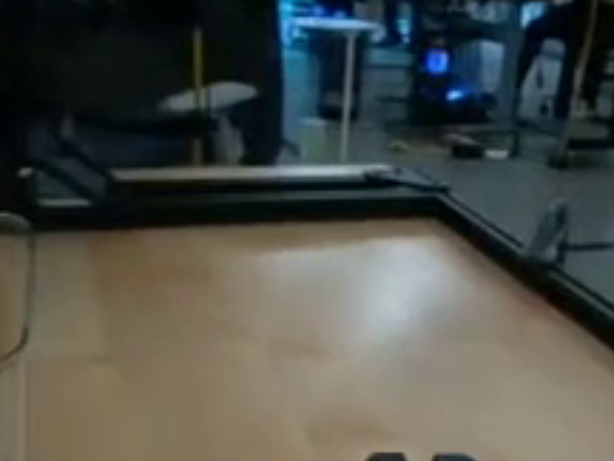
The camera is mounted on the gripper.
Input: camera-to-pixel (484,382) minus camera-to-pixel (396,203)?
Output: approximately -29.9 cm
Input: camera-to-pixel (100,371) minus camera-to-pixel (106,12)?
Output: approximately -7.6 cm
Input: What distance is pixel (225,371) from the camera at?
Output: approximately 50.7 cm
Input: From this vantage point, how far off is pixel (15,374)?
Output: approximately 48.6 cm
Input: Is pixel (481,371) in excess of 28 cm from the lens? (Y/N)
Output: Y
